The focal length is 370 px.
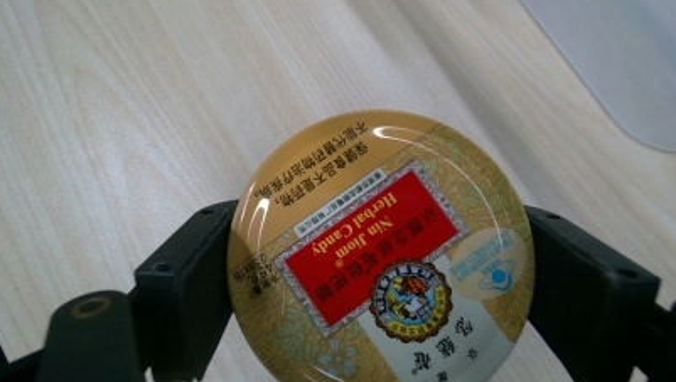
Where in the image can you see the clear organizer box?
[629, 61]

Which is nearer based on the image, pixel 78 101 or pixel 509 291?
pixel 509 291

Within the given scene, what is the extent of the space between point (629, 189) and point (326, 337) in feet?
0.451

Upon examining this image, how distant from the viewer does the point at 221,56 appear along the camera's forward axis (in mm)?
147

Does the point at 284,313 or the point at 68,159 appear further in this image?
the point at 68,159

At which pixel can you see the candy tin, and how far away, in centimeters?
(380,258), 7.1 centimeters

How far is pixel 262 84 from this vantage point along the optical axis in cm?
14.5

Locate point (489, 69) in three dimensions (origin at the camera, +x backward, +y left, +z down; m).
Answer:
(-0.148, -0.061, -0.049)

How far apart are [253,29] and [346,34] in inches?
1.49

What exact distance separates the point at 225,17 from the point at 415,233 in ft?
0.419

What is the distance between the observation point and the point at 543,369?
5.00 inches

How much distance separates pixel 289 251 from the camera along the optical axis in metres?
0.071

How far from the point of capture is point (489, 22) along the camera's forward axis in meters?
0.152

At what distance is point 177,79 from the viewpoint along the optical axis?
0.145 metres

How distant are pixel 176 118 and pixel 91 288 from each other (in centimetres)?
6.9

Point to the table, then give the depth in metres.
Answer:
(132,103), 0.143 metres

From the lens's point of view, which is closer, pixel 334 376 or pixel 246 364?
pixel 334 376

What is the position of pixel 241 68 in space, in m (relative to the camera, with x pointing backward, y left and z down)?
(-0.146, 0.038, -0.049)

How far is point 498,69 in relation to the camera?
0.486 ft

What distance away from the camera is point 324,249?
0.233ft
